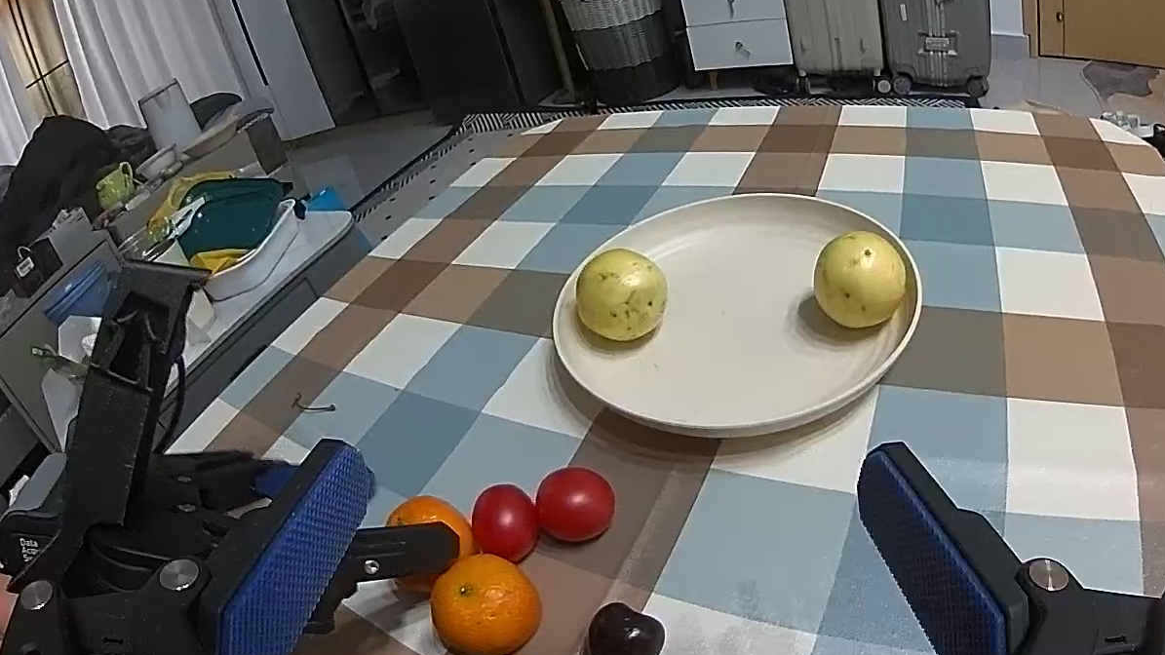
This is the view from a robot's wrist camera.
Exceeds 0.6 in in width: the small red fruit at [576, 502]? yep
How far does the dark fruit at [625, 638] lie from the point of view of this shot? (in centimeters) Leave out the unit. 17.0
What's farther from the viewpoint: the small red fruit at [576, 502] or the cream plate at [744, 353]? cream plate
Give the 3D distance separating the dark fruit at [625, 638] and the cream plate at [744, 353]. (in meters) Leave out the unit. 0.161
